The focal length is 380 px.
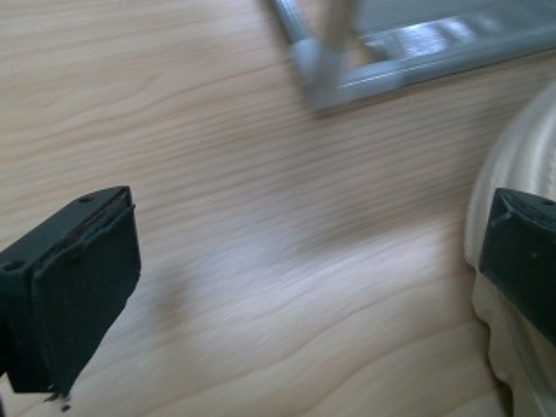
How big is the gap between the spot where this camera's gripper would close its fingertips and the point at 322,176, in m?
0.025

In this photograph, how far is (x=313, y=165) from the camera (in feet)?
0.434

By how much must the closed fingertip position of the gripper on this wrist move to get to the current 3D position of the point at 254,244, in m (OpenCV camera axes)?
(-0.015, 0.016, 0.013)

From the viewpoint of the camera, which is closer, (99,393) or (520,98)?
(99,393)

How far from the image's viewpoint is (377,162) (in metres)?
0.133

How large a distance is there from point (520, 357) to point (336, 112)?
3.80 inches

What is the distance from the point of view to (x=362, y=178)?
13.1 cm

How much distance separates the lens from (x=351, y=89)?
0.141 meters

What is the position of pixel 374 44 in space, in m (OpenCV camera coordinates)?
(0.039, -0.066, 0.151)

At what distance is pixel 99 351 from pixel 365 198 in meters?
0.094

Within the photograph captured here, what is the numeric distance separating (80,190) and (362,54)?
11.7 centimetres

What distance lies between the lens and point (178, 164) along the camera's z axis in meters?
0.132

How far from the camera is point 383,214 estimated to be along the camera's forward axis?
125 millimetres

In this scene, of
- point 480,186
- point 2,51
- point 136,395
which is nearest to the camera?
point 136,395

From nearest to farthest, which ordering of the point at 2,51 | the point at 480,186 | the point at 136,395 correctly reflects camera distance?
1. the point at 136,395
2. the point at 480,186
3. the point at 2,51

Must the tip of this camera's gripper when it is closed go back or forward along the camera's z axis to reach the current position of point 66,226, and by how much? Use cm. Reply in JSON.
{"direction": "back", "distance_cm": 3.6}

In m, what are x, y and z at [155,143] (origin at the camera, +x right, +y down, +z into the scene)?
(-0.043, -0.023, 0.135)

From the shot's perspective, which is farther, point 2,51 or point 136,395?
point 2,51

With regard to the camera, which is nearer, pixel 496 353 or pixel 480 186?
pixel 496 353

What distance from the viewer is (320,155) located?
13.4 centimetres

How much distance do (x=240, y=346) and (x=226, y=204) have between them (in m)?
0.045

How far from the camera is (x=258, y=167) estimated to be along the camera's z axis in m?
0.132

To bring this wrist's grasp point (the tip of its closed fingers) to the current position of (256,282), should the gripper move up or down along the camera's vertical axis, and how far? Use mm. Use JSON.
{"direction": "down", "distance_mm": 27}

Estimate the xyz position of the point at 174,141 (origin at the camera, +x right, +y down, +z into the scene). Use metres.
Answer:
(-0.037, -0.024, 0.135)

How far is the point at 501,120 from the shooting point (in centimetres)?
14.1

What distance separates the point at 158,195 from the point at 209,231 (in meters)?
0.022
